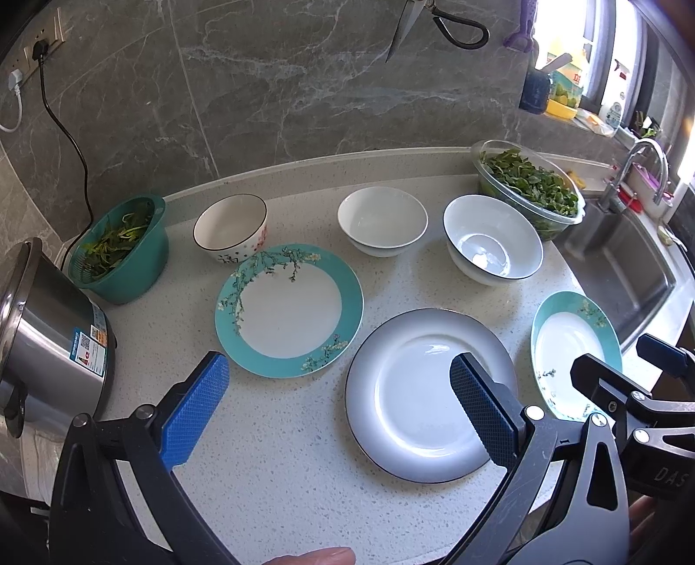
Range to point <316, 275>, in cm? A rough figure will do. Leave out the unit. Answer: 35
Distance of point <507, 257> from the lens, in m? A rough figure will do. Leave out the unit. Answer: 0.33
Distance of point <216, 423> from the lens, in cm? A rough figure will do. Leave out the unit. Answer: 25
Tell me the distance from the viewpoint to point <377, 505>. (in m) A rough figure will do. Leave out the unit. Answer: 0.20
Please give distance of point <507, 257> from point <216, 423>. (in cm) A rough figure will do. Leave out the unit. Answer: 44
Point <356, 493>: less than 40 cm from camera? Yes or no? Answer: yes
